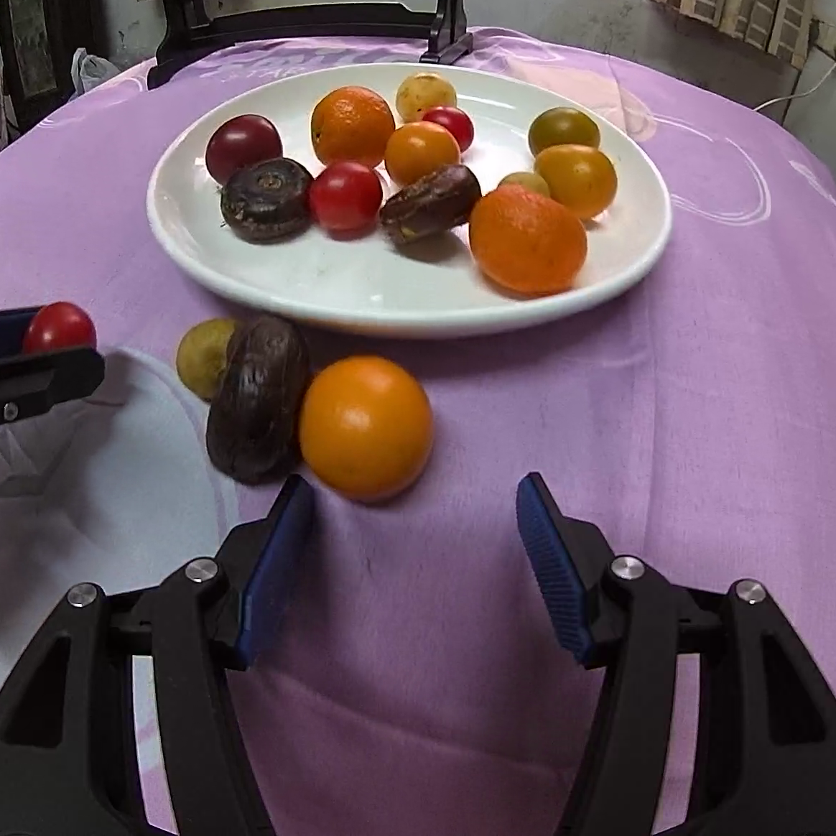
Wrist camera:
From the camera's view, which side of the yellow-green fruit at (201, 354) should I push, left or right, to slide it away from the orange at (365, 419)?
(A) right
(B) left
A

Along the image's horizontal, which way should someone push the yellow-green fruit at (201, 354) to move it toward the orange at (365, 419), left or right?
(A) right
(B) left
A

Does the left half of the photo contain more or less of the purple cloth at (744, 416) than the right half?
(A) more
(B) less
B

